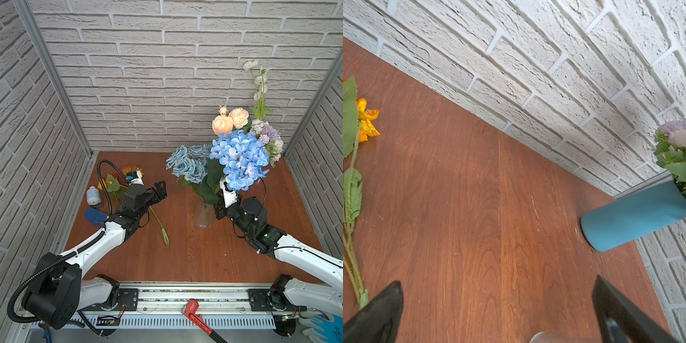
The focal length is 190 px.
- The blue vase at column 636, row 215: how far in front of the fingers, along the direction the hand points, in centimeters?
= 27.7
- How far should the hand move laterally to line up with the blue vase at column 636, row 215, in centimeters? Positive means right.
= 30.5
